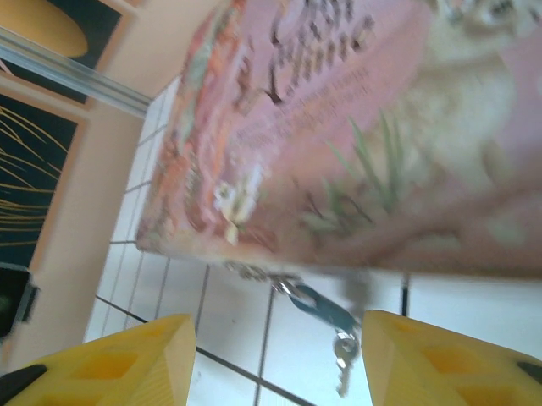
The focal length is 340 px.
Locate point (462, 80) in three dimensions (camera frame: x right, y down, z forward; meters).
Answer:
(0.044, -0.029, 0.075)

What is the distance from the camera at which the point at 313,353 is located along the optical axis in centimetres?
19.3

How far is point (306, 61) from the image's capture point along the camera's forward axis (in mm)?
128

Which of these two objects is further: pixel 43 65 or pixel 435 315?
pixel 43 65

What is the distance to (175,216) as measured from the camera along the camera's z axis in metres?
0.18

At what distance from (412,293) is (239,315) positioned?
142 millimetres

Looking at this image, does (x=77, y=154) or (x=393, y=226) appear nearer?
(x=393, y=226)

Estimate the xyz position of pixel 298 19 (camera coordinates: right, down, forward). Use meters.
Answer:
(0.012, -0.079, 0.141)

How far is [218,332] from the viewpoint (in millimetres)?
275

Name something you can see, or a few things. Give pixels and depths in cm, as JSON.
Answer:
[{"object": "padlock", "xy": [326, 308], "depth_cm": 15.6}, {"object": "key", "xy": [343, 368], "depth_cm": 17.5}]

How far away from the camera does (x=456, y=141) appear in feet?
0.24

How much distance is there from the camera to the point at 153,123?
63.5 centimetres

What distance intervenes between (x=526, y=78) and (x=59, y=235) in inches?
29.54

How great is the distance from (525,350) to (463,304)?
25mm

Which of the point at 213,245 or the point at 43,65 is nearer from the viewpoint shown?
the point at 213,245

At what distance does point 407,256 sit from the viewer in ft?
0.24

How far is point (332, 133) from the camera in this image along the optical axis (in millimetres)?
105

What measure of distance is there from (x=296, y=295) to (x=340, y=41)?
10.4 centimetres
